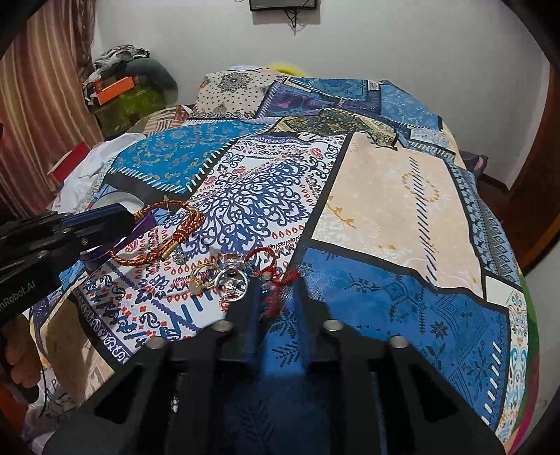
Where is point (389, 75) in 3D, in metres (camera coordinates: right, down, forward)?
(0.742, -0.992, 0.954)

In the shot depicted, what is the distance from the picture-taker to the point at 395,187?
0.693ft

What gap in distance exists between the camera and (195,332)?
0.102m

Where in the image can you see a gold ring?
(203, 276)

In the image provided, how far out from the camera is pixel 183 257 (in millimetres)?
149

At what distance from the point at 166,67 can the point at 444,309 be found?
2000 mm

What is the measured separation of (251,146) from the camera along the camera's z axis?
296mm

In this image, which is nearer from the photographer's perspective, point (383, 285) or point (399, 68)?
point (383, 285)

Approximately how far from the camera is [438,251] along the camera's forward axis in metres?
0.154

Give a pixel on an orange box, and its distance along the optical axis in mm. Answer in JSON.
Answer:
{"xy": [114, 89], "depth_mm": 926}

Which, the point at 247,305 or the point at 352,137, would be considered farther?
the point at 352,137

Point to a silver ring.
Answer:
(230, 280)

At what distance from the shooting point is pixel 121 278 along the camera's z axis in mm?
131

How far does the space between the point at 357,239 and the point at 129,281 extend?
16.8 cm

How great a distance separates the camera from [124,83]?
949 mm

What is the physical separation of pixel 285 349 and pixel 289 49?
4.997ft

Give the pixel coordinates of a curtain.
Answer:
(42, 104)

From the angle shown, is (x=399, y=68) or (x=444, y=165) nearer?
(x=444, y=165)

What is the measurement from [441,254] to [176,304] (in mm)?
213

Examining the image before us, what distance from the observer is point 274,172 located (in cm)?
19.3

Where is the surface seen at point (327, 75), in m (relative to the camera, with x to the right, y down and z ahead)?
(0.353, -1.011, 1.098)

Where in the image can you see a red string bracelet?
(260, 257)
